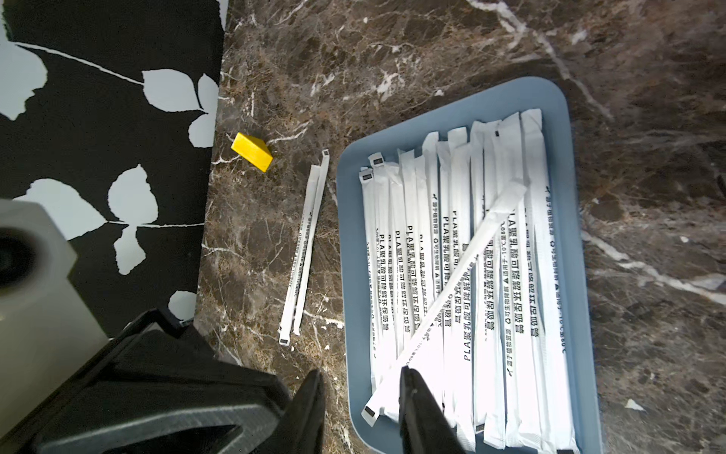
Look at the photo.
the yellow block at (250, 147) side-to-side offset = 0.168 m to the left
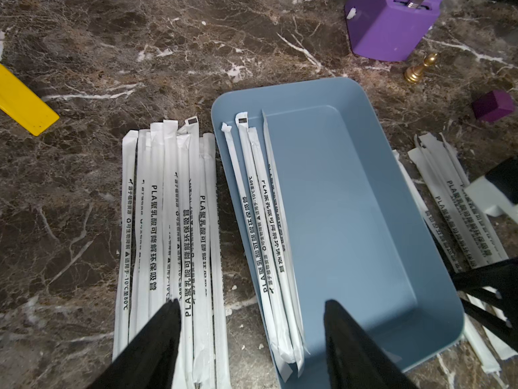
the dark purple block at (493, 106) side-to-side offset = 0.356 m to the right
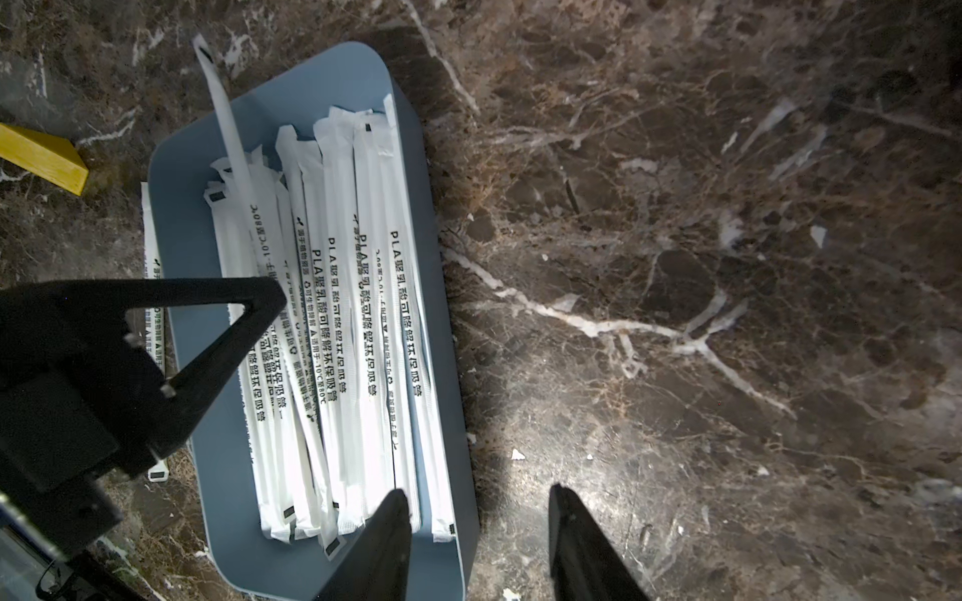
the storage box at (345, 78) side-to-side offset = 0.070 m to the left
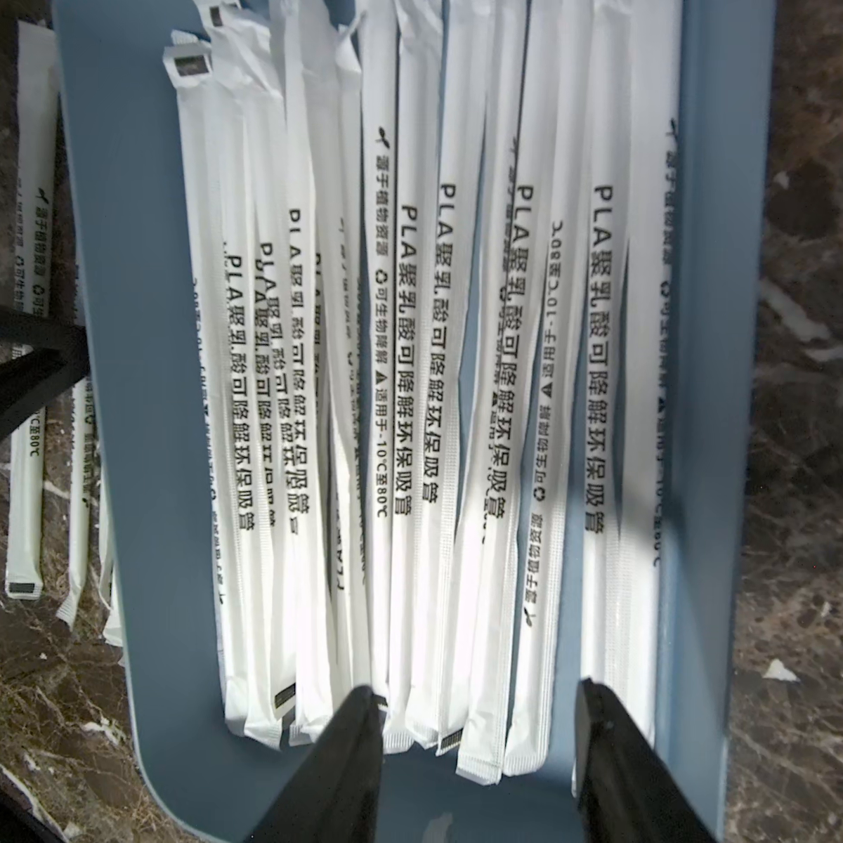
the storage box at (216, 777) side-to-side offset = 0.097 m to the left
